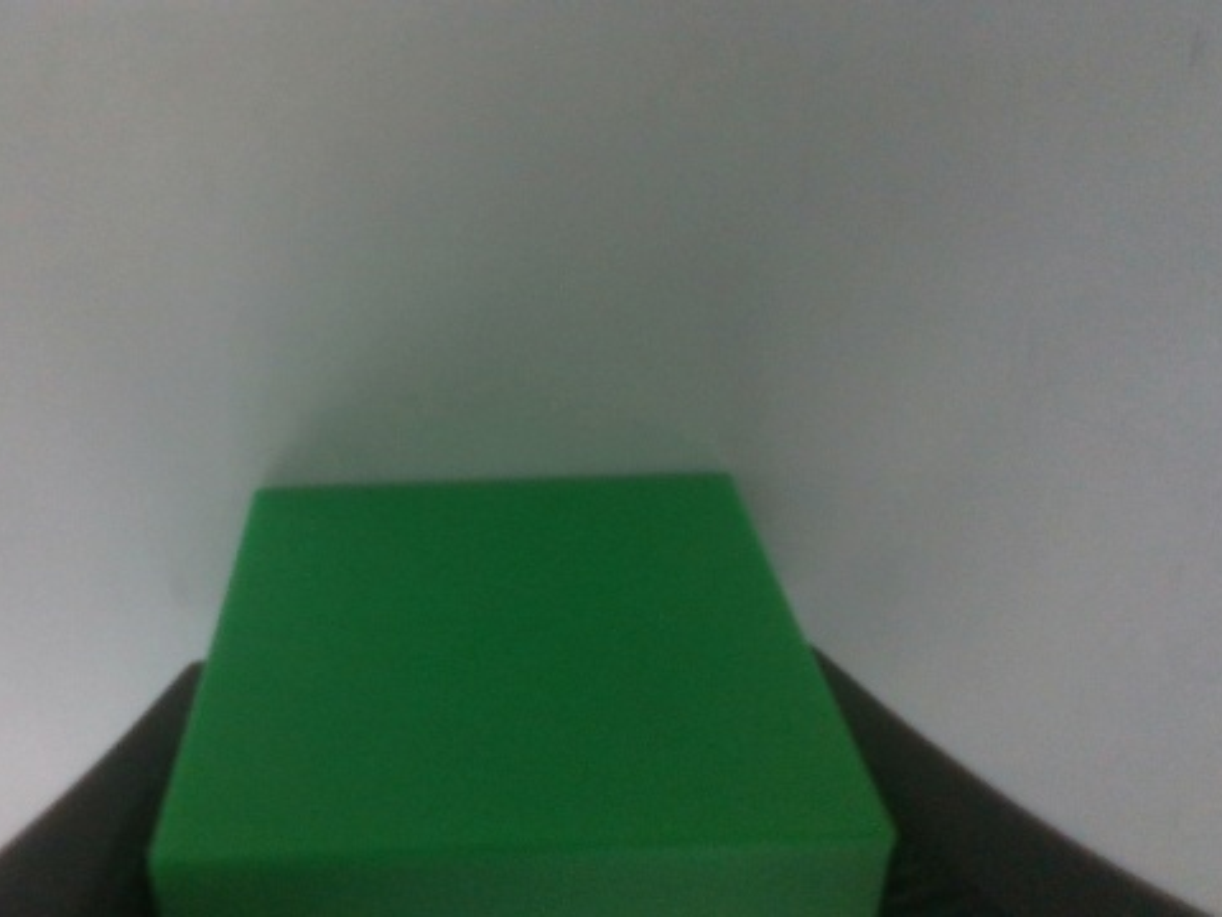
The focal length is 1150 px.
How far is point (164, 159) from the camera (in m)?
0.106
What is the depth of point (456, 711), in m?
0.096
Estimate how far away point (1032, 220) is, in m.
0.108
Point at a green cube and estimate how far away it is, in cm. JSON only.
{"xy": [515, 727], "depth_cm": 9.4}
